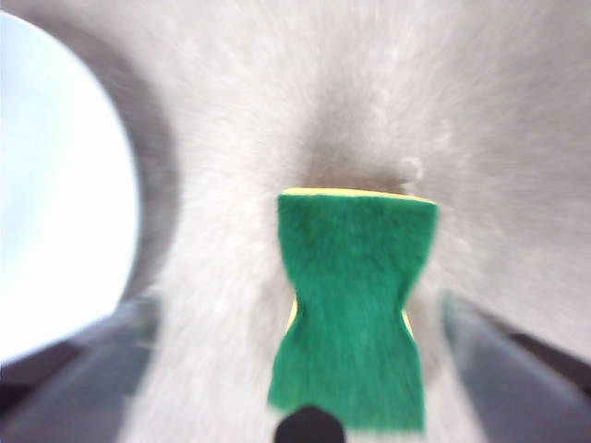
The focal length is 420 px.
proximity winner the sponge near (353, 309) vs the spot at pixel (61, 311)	sponge near (353, 309)
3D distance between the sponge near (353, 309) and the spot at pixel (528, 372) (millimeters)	87
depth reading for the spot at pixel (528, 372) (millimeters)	87
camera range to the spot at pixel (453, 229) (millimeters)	194
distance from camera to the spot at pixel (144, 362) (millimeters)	86
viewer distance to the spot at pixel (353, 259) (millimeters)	167
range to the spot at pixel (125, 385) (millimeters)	62
